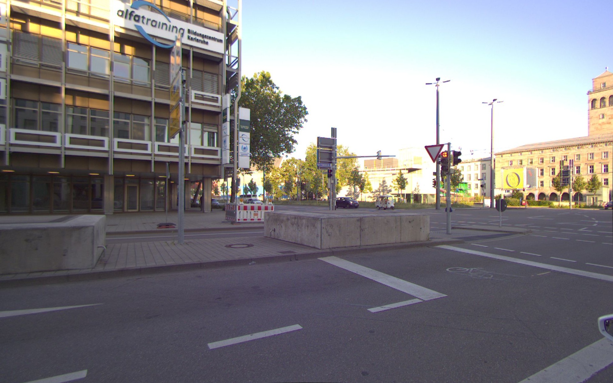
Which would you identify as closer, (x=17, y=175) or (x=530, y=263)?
(x=530, y=263)

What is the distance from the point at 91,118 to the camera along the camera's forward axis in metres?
24.7

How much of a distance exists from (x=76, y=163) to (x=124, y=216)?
4.43 meters

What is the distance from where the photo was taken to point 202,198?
91.9 feet

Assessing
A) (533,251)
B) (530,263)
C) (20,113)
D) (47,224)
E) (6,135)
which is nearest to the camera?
(47,224)

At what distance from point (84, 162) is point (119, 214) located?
4014mm

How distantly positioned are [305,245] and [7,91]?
2157 cm

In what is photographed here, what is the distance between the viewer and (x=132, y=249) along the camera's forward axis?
725 centimetres

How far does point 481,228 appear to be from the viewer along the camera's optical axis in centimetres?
1396

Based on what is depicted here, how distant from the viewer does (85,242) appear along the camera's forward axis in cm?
531

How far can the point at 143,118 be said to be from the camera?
23.2 meters

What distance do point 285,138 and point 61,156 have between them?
24346 mm

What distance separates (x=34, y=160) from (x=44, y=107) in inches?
174

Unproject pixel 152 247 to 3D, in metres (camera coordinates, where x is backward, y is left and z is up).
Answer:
(-7.62, 3.79, -1.25)

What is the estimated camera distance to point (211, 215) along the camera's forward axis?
22.2 meters

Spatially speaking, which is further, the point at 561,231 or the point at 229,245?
the point at 561,231

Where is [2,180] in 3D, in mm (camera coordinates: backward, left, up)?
(-26396, 25724, 1079)

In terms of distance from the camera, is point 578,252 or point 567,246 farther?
point 567,246

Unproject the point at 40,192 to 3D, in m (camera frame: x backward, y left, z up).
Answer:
(-33.49, 28.59, 0.09)

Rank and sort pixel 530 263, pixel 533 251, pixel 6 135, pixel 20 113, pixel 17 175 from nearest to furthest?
1. pixel 530 263
2. pixel 533 251
3. pixel 6 135
4. pixel 20 113
5. pixel 17 175

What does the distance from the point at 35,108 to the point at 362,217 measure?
22317 millimetres

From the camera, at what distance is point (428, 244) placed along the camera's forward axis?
881cm

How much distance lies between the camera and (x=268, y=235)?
398 inches
